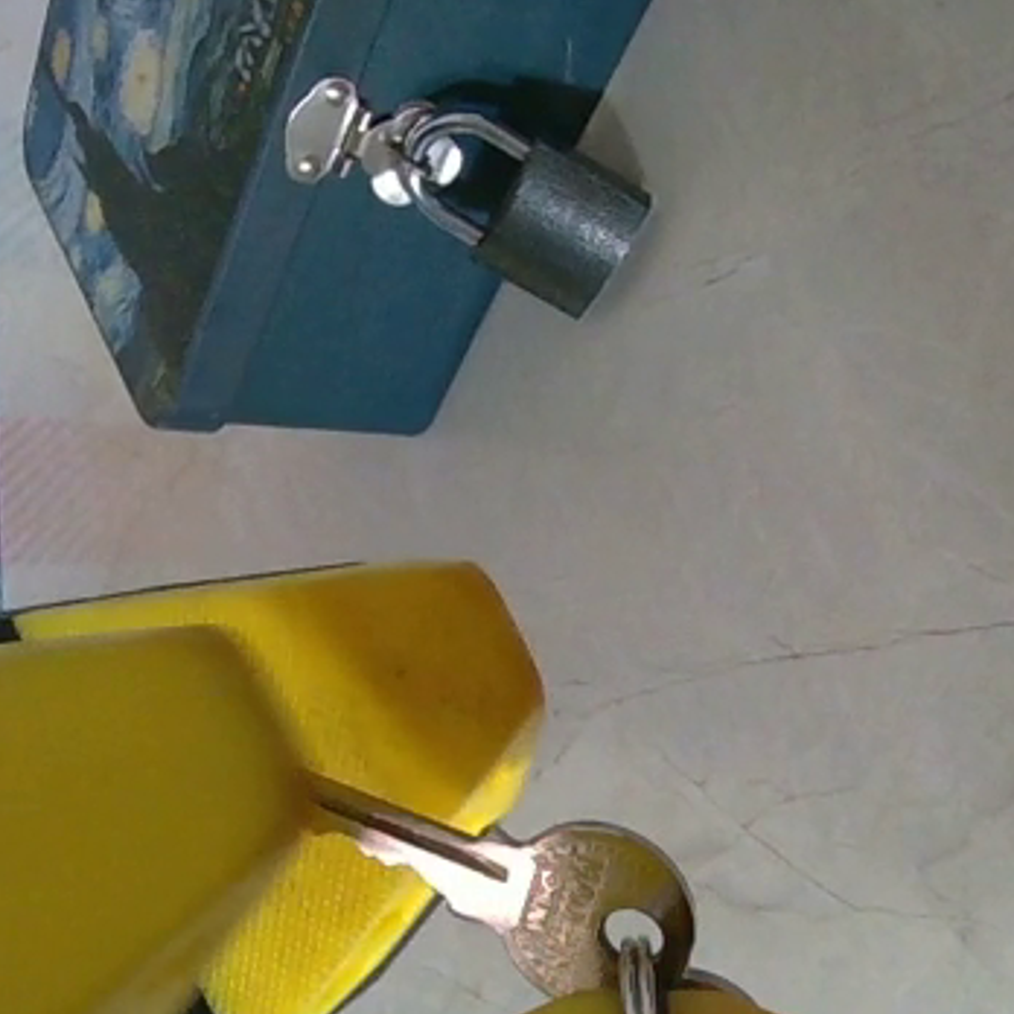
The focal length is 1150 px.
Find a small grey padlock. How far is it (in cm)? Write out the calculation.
Position in the image: (560, 234)
Edges: (405, 137), (622, 261)
Size in the image = sqrt((622 - 405)^2 + (261 - 137)^2) = 250 px
Actual size ≈ 5.2 cm
Depth = focal length * actual size / size in the image = 1150 * 5.2 / 250 = 23.9 cm
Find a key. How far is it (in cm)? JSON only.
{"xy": [546, 890], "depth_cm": 9.5}
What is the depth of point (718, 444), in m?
0.242
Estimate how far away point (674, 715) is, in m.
0.255
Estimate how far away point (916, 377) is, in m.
0.207
